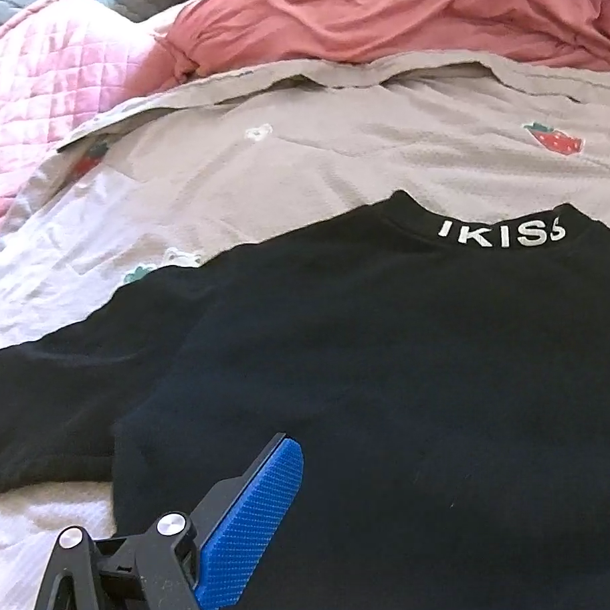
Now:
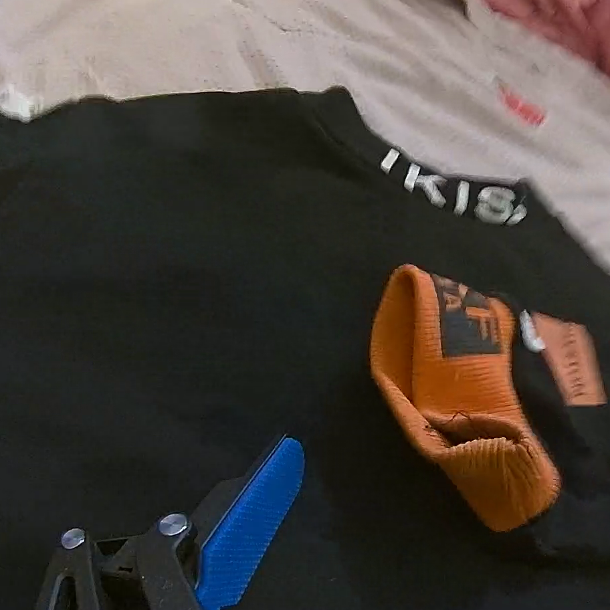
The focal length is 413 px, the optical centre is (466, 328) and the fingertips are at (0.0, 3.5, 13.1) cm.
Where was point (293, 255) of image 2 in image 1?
[389, 307]
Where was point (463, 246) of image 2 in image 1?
[511, 270]
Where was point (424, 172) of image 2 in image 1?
[472, 229]
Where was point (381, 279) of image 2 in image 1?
[450, 307]
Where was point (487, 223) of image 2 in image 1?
[533, 247]
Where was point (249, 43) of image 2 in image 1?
[331, 175]
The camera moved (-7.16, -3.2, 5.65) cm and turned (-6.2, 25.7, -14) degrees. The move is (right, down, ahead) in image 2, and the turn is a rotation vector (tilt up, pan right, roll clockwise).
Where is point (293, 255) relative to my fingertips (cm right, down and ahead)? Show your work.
In image 1: (389, 307)
Lens distortion: too large to triangulate
Depth ≈ 12.9 cm
Right of the camera ≈ -5.8 cm
Down from the camera ≈ -2.4 cm
From the fingertips = (right, down, depth) - fingertips = (-5.8, -2.4, 12.9) - (0.0, 3.5, 13.1) = (-5.8, -5.9, -0.2) cm
Between the fingers? no
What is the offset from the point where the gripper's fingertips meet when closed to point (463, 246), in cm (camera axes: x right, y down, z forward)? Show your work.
In image 1: (511, 270)
Lens distortion: small
Corrected for the turn = (511, 270) rotated by (6.2, -25.7, 14) degrees = (341, 209)
Disparity in x = 341 - 463 = -122 px
Pixels from centre = 341 - 466 = -125 px
Depth = (focal length · move right - pixels from centre · move ahead) / disparity = (413 · (-7.16) - (-125) · 5.65) / (-122) = (-2957.08 - (-706.25)) / (-122) = -2250.83 / (-122) = 18.4 cm
Right of the camera = (x - centre x) · depth / focal length = (463 - 466) · 18.4 / 413 = -0.1 cm
Down from the camera = (y - centre y) · depth / focal length = (246 - 328) · 18.4 / 413 = -3.7 cm
From the fingertips = (right, down, depth) - fingertips = (-0.1, -3.7, 18.4) - (0.0, 3.5, 13.1) = (-0.1, -7.2, 5.3) cm
Between the fingers? no
